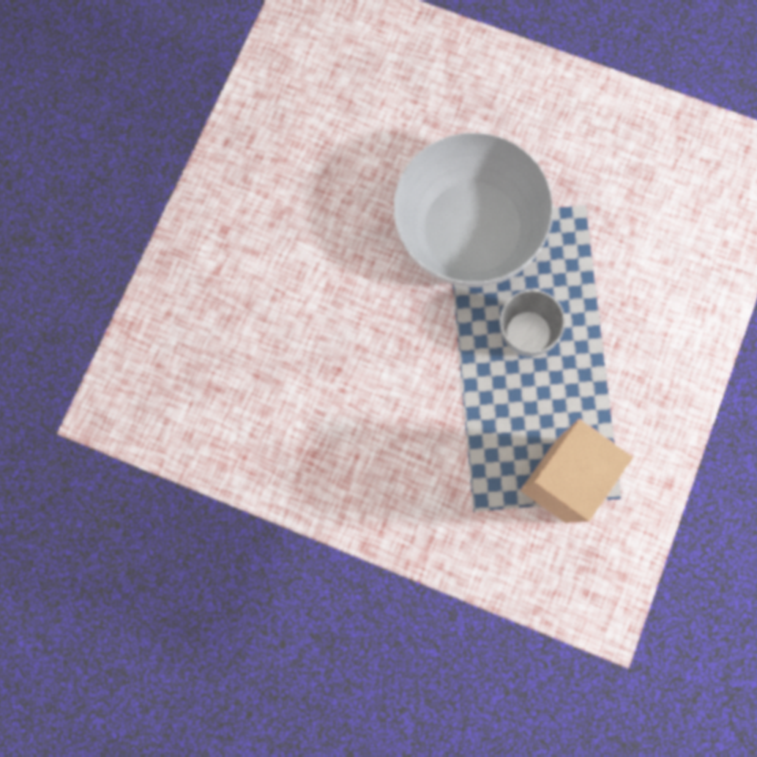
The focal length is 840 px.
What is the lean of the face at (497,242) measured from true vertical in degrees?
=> 90
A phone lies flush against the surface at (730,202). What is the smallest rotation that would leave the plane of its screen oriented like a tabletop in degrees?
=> 0
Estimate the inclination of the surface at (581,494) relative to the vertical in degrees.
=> 90
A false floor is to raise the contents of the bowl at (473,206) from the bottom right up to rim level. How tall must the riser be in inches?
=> 3.1
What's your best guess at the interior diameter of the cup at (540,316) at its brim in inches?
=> 3.2
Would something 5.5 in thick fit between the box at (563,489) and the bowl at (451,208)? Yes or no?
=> Yes.
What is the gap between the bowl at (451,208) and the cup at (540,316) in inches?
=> 1.0
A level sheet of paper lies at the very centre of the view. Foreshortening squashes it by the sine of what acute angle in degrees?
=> 78
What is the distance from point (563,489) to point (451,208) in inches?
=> 19.0
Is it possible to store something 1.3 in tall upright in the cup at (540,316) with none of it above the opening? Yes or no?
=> Yes.
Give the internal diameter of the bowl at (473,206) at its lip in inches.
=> 8.4
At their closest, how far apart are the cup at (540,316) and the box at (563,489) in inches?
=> 4.4
